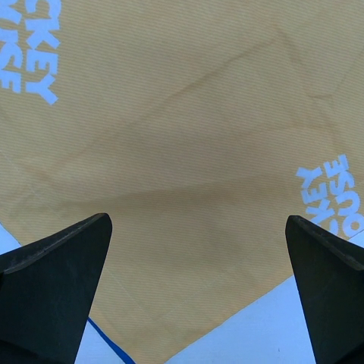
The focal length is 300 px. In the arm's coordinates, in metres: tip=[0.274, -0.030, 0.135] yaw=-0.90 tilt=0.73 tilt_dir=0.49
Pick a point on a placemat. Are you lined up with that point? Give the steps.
Placemat: at (197, 114)
Where the gripper would land if it went straight down: (183, 184)
Error right in the picture ~ 0.014 m
Error up in the picture ~ 0.061 m
Picture right, in the arm's axes = (cos(yaw), sin(yaw)) = (cos(-0.90), sin(-0.90)) = (0.622, -0.783)
Picture up, in the arm's axes = (-sin(yaw), cos(yaw)) = (0.783, 0.622)
Move = error right * picture right + error up * picture up = 0.014 * (0.622, -0.783) + 0.061 * (0.783, 0.622) = (0.056, 0.027) m
Target = tip + move = (0.274, -0.030) + (0.056, 0.027) = (0.330, -0.003) m
Length of the move = sqrt(0.056**2 + 0.027**2) = 0.062 m
Lined up (within 0.02 m)? 0.062 >= 0.02, so no
